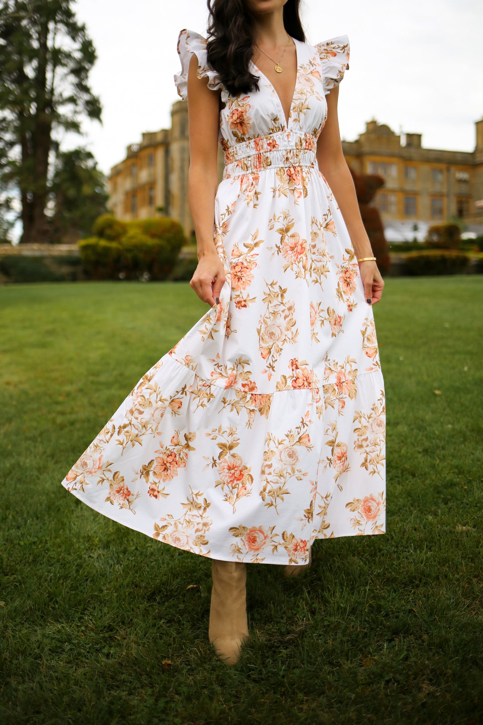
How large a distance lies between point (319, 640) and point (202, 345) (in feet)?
3.06

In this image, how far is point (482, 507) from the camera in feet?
7.93

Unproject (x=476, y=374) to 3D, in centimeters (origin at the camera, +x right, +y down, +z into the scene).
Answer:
(204, 11, 475)

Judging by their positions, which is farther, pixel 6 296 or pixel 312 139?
pixel 6 296

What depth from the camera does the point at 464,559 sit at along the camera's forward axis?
78.3 inches

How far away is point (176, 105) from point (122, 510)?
36.9 metres

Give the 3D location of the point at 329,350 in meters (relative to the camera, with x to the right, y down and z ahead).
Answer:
(0.27, -0.04, 1.70)

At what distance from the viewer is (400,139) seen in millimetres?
40125

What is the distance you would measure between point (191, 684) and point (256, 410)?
0.75 metres

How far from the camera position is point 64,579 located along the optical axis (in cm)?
201

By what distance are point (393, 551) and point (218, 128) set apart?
64.7 inches

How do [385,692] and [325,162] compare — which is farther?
[325,162]

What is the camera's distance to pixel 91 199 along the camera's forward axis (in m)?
26.3

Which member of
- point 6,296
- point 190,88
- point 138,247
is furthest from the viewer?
point 138,247

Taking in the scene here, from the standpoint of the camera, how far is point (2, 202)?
2519cm

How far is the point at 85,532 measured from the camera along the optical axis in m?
2.34

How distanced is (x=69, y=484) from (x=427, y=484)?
5.74 ft

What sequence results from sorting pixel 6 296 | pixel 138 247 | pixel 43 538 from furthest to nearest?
pixel 138 247, pixel 6 296, pixel 43 538

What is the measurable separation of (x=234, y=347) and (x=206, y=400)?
0.17 m

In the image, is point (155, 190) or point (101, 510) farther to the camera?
point (155, 190)

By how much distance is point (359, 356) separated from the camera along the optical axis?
175 cm

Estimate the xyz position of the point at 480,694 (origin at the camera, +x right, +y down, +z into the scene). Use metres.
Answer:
(0.60, 0.83, 1.37)

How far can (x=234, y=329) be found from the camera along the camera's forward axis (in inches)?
63.2
